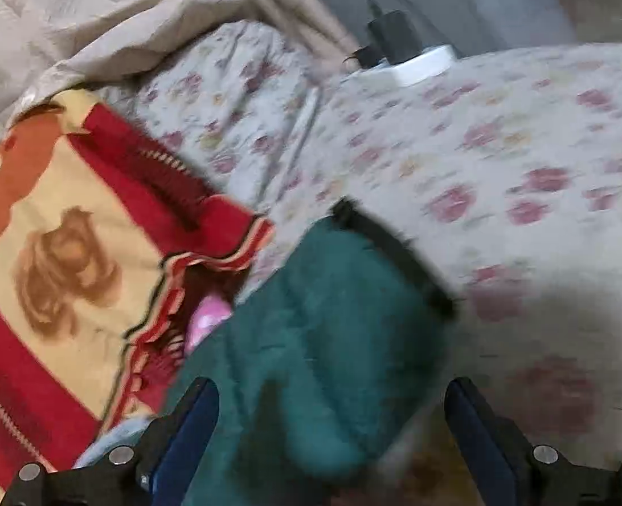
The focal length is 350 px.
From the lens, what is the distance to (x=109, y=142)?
13.68 inches

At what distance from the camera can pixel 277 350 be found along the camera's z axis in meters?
0.148

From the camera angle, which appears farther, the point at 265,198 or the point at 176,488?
the point at 265,198

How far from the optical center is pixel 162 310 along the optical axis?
0.950 feet

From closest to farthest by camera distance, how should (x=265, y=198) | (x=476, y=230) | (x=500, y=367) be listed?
(x=500, y=367)
(x=476, y=230)
(x=265, y=198)

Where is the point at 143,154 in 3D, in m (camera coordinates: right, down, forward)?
(-0.185, -0.112, 0.349)

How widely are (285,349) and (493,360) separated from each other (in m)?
0.085

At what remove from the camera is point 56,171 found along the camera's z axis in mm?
348

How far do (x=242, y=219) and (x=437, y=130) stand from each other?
19.9 cm

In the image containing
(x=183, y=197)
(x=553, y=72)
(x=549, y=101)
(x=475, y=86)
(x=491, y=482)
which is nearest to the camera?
(x=491, y=482)

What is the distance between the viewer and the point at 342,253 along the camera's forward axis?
147 mm

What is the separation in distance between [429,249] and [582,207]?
8.2cm

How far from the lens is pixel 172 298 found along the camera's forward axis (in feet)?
0.943

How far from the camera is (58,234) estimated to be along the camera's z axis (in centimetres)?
33.2

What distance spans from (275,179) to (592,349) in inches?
14.49

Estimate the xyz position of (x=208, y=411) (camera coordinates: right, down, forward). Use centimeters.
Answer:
(-3.3, 4.9, 10.0)

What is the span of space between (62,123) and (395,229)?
0.444 metres

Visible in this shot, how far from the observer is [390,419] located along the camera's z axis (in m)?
0.107

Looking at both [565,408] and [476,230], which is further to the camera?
[476,230]

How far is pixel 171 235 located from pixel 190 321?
79 millimetres

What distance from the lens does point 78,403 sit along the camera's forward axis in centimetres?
32.5

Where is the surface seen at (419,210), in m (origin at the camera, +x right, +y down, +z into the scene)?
(0.064, -0.026, 0.201)

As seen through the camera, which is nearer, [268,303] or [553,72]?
[268,303]
